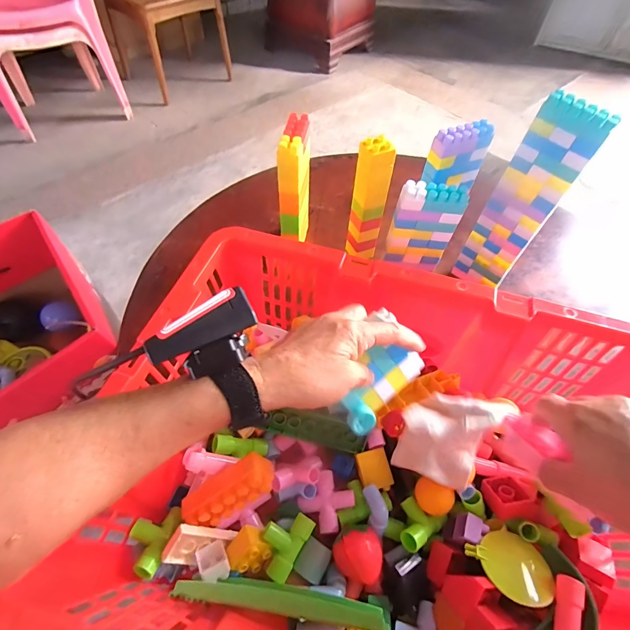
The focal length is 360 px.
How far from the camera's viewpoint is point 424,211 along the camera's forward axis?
404mm

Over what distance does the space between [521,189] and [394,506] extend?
0.390 meters

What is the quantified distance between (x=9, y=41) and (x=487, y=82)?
2.181 meters

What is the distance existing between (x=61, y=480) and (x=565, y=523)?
0.391 meters

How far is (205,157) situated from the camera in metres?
1.582

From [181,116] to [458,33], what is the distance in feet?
5.887

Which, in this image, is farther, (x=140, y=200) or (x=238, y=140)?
(x=238, y=140)

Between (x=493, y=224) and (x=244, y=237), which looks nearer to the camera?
(x=244, y=237)

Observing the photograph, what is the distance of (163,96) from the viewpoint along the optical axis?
1.707 m

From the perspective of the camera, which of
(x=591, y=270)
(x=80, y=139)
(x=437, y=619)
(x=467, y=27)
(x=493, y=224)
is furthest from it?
(x=467, y=27)

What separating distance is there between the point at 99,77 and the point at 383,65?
1464 mm

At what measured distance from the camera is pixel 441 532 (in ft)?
1.175

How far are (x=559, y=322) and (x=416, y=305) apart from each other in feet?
0.427

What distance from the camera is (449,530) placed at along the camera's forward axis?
0.356m

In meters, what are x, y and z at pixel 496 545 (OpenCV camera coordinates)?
(0.160, 0.203, 0.319)

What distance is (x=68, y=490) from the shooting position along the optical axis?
20.0 cm

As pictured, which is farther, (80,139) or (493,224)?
(80,139)

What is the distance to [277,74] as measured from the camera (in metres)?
1.978

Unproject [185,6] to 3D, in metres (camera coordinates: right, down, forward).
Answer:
(-0.545, -1.300, 1.529)

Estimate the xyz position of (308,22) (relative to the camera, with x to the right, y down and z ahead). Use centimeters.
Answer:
(-3.6, -151.0, 187.0)

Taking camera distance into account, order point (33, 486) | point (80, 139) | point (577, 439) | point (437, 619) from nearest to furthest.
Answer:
1. point (33, 486)
2. point (577, 439)
3. point (437, 619)
4. point (80, 139)

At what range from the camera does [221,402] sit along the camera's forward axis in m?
0.229

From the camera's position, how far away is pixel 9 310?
0.596m
